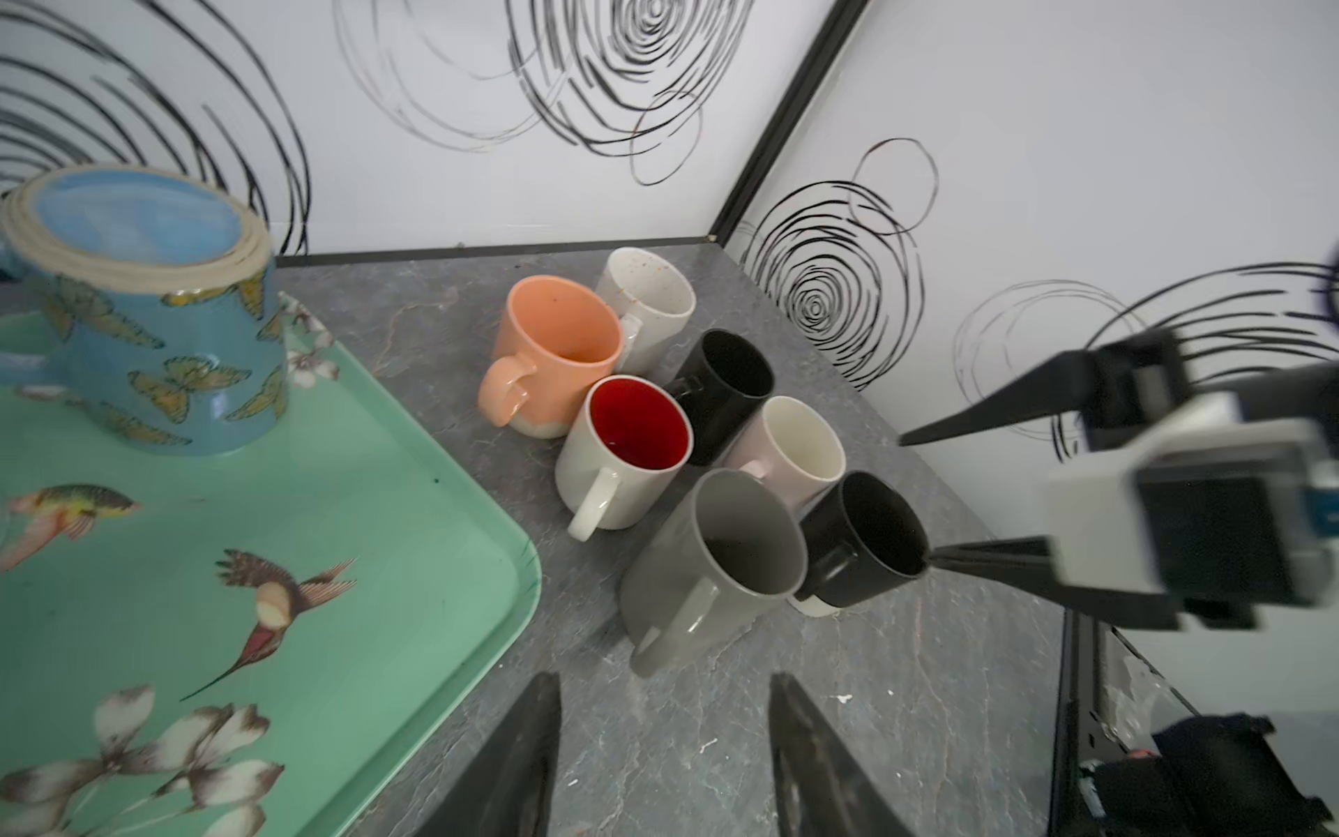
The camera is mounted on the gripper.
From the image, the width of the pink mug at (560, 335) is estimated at eight centimetres.
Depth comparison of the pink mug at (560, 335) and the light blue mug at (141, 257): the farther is the pink mug.
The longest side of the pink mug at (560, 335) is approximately twelve centimetres.
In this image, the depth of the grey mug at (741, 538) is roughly thirty-three centimetres.
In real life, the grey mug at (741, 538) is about thirteen centimetres long.
